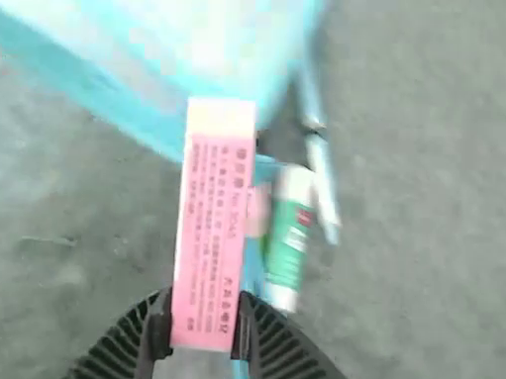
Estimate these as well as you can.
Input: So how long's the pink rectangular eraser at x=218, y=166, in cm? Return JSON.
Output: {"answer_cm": 6.8}
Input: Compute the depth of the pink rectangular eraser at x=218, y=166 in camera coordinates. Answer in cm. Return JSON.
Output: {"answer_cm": 11.9}
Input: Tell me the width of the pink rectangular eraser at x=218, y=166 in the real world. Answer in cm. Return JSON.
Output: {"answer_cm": 1.8}
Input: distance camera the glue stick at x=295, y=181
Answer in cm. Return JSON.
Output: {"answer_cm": 25.6}
